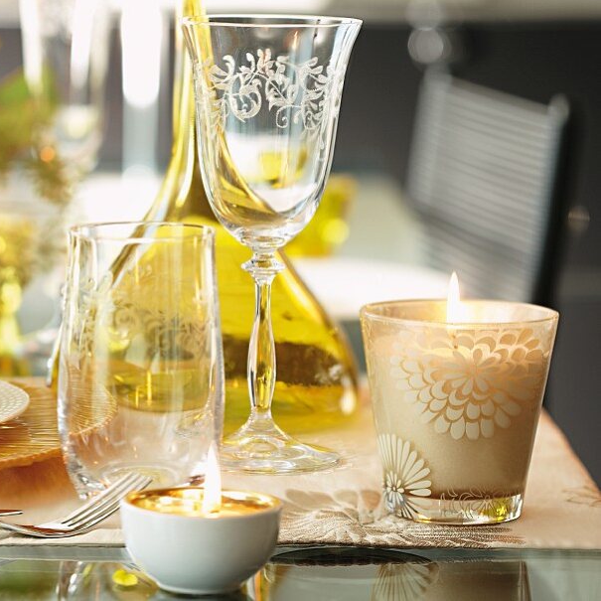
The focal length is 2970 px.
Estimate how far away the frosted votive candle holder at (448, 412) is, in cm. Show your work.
Opposite edges: (461, 301), (461, 525)
Real span ≈ 10.3 cm
Apparent span = 525 - 301 = 224 px
Distance from the camera = focal length · real span / apparent span = 2970 · 10.3 / 224 = 136.6 cm
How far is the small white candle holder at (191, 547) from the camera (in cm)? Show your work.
Opposite edges: (123, 536), (278, 536)
Real span ≈ 6.6 cm
Apparent span = 278 - 123 = 155 px
Distance from the camera = focal length · real span / apparent span = 2970 · 6.6 / 155 = 126.5 cm
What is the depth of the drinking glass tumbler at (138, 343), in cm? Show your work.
Opposite edges: (143, 222), (150, 486)
Real span ≈ 11.9 cm
Apparent span = √((150 - 143)² + (486 - 222)²) = 264 px
Distance from the camera = focal length · real span / apparent span = 2970 · 11.9 / 264 = 133.9 cm
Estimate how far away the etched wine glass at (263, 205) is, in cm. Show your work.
Opposite edges: (269, 14), (269, 473)
Real span ≈ 22.3 cm
Apparent span = 473 - 14 = 459 px
Distance from the camera = focal length · real span / apparent span = 2970 · 22.3 / 459 = 144.3 cm
